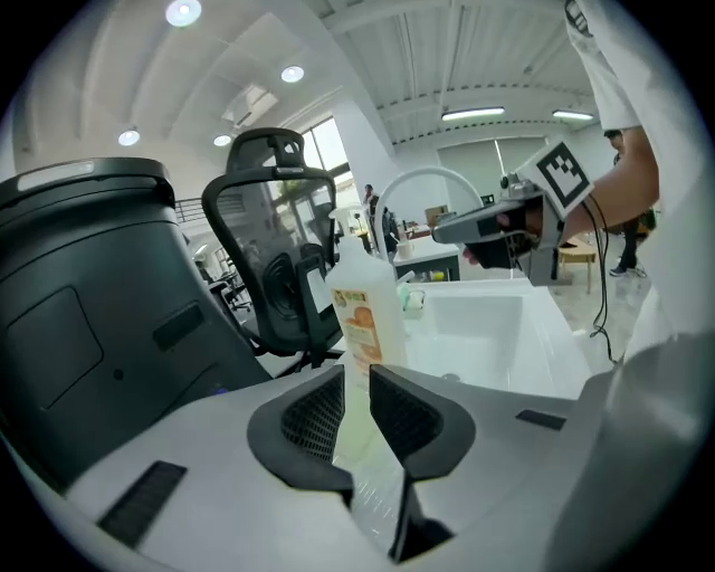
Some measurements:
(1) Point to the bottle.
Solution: (363, 308)
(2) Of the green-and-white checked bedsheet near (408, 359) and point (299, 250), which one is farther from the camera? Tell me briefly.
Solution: This photo doesn't show any green-and-white checked bedsheet.
